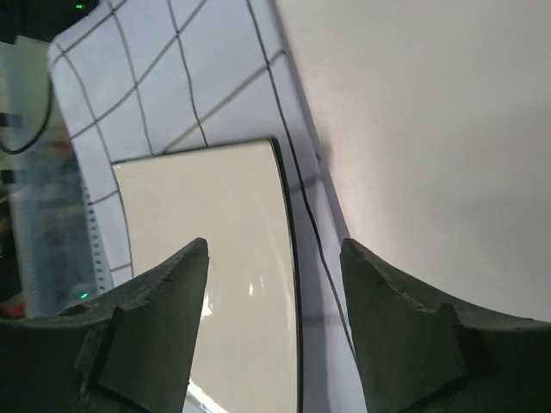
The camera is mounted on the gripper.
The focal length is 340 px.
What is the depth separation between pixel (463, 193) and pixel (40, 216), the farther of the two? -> The depth of pixel (40, 216) exceeds that of pixel (463, 193) by 443 mm.
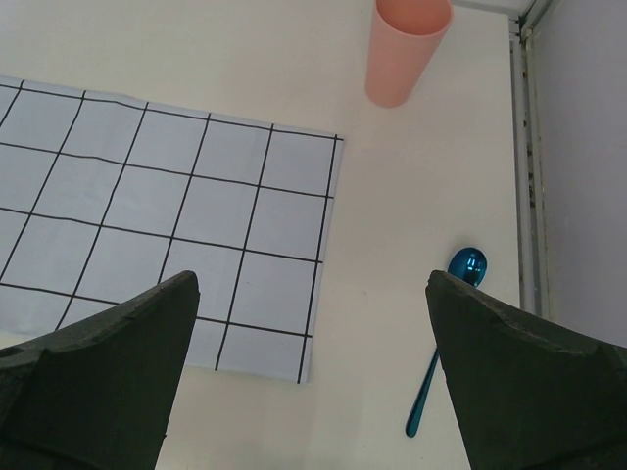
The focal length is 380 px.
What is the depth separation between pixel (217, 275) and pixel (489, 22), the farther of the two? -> The depth of pixel (489, 22) exceeds that of pixel (217, 275) by 177 mm.
